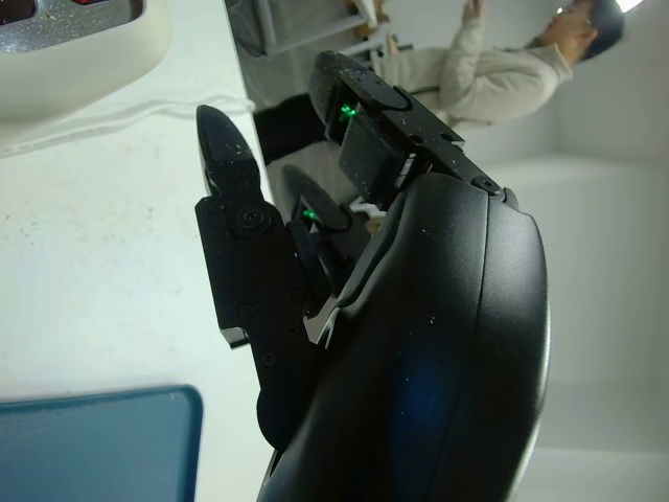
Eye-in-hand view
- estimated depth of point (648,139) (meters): 2.52
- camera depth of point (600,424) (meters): 2.89
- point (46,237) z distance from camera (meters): 0.23
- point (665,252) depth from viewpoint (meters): 2.62
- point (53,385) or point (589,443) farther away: point (589,443)
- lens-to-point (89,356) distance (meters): 0.25
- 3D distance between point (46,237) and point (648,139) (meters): 3.81
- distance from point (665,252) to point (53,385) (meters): 3.96
